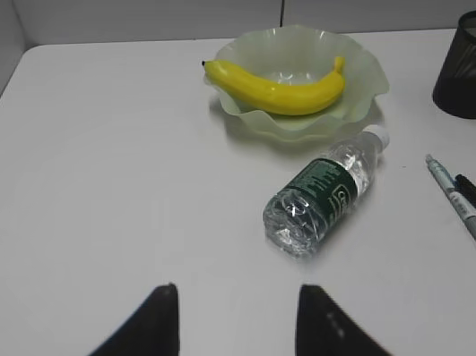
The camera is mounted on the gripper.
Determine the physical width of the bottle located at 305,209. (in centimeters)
5.9 cm
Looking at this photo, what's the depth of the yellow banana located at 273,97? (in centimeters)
52.9 cm
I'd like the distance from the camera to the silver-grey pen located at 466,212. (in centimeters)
44.3 cm
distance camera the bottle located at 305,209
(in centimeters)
39.3 cm
